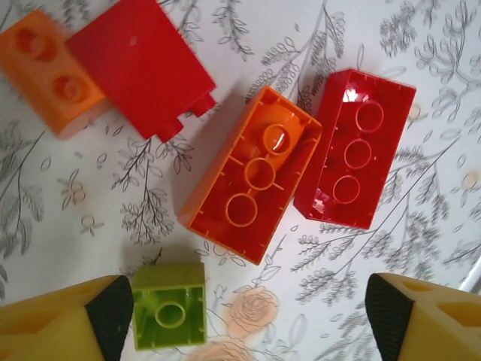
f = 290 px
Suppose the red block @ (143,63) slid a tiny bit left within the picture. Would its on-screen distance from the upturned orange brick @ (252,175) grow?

yes

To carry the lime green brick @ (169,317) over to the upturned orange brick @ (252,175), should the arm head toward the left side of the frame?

no

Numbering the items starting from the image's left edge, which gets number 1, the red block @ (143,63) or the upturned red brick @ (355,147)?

the red block

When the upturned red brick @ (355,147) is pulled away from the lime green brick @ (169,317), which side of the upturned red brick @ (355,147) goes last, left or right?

left

